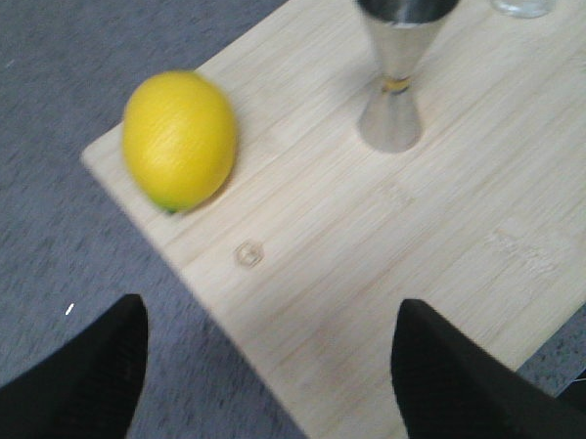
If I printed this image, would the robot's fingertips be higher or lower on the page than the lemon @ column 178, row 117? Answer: lower
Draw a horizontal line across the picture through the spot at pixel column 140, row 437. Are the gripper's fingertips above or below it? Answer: above
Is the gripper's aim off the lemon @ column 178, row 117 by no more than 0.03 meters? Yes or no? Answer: no
